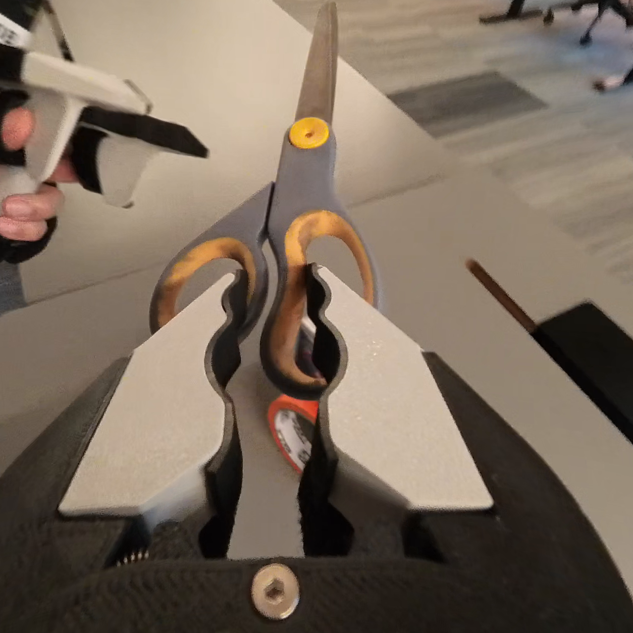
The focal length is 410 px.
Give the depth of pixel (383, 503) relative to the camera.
0.067 m

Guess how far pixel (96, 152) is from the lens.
0.248 m

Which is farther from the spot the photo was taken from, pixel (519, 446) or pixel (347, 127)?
pixel (347, 127)

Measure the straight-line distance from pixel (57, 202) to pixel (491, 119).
2.504 m

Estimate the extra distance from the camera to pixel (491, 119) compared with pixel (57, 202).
2.017 m

